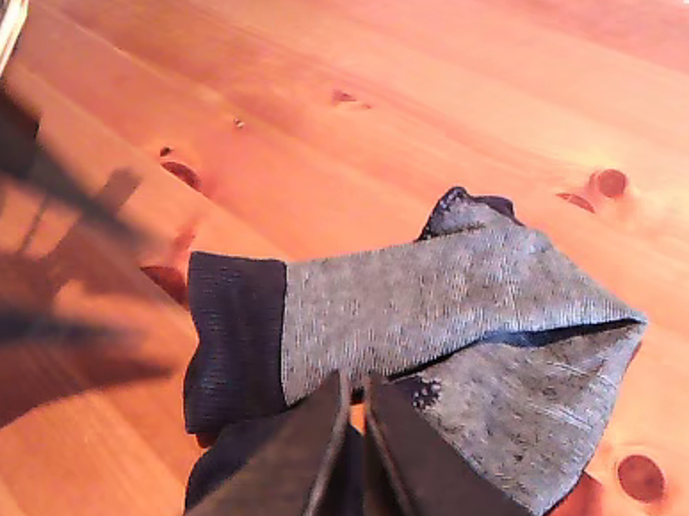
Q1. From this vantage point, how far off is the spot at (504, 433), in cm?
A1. 26.0 centimeters.

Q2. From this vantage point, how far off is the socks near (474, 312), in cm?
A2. 27.9 centimeters.

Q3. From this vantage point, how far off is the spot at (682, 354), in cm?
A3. 27.9 centimeters.

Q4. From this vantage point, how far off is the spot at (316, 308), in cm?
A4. 29.5 centimeters.

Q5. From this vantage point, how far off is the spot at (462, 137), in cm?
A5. 37.6 centimeters.

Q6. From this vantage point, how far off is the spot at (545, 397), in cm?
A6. 26.6 centimeters.

